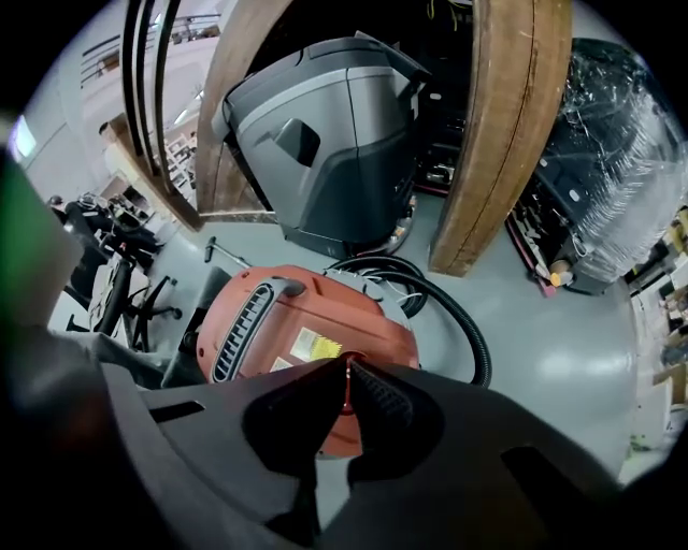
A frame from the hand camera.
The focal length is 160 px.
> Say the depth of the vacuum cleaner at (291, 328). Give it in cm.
Around 16.5 cm.
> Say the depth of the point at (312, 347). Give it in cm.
Around 15.9 cm.
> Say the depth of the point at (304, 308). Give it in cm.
Around 17.3 cm.
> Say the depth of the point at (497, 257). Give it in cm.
Around 62.5 cm.
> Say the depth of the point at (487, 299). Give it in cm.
Around 56.0 cm.
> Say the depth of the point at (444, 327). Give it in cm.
Around 54.0 cm.
